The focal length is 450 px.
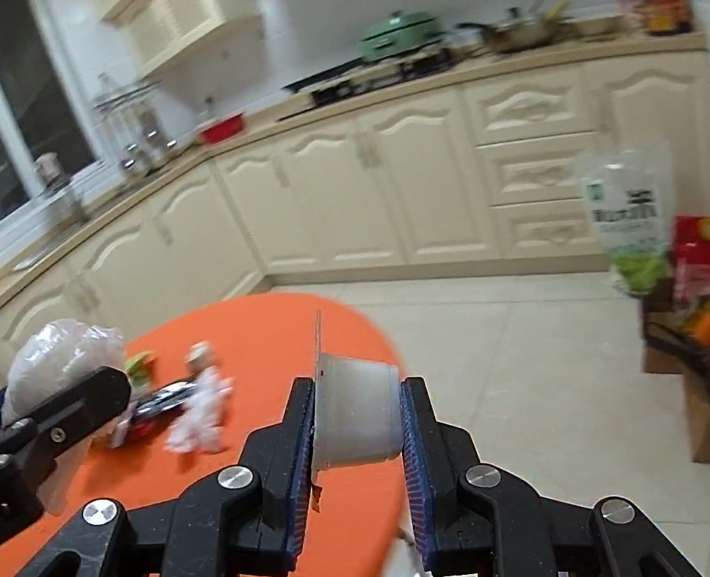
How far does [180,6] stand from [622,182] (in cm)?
207.9

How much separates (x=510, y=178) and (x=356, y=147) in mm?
565

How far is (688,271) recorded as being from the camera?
86.0 cm

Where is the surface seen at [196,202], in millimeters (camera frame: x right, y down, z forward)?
(-702, -381, 1864)

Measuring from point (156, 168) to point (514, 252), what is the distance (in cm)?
178.0

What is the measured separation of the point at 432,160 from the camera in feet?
4.853

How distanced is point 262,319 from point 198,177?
154.8 cm

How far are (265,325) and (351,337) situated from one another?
13.3cm

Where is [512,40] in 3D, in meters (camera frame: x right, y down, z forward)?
(0.525, -0.825, 1.257)

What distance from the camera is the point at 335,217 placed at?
1808mm

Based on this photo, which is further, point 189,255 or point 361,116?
point 189,255

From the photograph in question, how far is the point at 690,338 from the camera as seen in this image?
73.4 cm

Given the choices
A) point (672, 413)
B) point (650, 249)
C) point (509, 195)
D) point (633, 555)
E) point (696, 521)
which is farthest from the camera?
point (509, 195)

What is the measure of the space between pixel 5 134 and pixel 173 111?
104.1 centimetres

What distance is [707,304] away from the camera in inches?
29.39

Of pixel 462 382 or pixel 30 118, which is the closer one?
pixel 462 382

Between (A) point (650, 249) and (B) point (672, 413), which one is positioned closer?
(B) point (672, 413)

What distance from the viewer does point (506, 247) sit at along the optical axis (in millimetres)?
1540

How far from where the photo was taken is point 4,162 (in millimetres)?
1602

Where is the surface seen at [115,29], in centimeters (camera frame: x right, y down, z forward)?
(-137.9, -148.4, 197.8)

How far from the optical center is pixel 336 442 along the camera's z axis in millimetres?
107

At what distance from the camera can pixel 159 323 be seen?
1.688m

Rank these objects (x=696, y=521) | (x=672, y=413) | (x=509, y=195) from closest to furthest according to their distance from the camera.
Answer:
(x=696, y=521) → (x=672, y=413) → (x=509, y=195)
